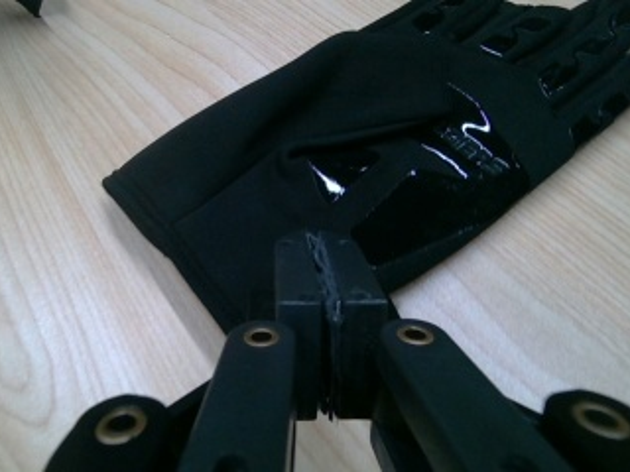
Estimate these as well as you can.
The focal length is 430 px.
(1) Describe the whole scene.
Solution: A black fabric glove with shiny raised patches lies on a pale wood-grain surface, its fingers reaching toward the upper right. The dark jaws of a gripper come in from the bottom of the view, with their tips together in front of the glove.
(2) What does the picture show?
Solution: A black glove with glossy patches lies on a light wood-grain surface in front of a robot gripper.
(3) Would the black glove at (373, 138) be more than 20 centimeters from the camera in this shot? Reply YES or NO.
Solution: NO
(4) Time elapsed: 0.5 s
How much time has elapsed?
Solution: 0.5 seconds have elapsed.
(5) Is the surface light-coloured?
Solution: Yes, it's light.
